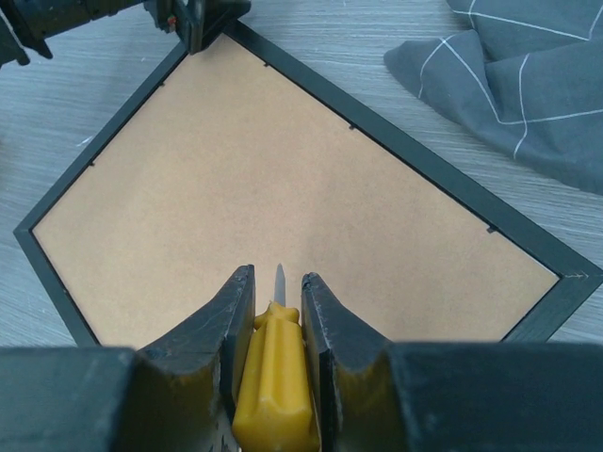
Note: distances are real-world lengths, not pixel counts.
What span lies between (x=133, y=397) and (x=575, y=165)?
1.063 ft

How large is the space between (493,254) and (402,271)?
6.6 centimetres

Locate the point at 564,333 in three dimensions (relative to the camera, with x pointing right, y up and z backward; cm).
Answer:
(18.2, -7.5, -28.5)

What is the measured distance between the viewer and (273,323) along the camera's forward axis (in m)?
0.12

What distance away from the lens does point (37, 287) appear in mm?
442

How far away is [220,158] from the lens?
1.290ft

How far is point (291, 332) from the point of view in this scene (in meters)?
0.11

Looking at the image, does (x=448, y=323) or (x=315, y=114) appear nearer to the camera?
(x=448, y=323)

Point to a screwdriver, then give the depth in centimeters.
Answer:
[274, 378], 9.1 centimeters

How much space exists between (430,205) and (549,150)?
0.09 metres

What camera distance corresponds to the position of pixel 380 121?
35.6 centimetres

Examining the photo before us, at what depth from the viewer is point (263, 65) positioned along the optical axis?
16.24 inches

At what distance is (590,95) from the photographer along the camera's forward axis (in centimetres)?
27.1

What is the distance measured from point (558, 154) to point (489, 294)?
0.11m

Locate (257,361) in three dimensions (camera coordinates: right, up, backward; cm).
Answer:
(-1.1, -3.4, -10.3)

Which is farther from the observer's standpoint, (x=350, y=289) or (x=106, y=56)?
(x=106, y=56)

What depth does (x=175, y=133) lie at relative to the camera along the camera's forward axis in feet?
1.37

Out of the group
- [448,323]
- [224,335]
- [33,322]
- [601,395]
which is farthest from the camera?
[33,322]
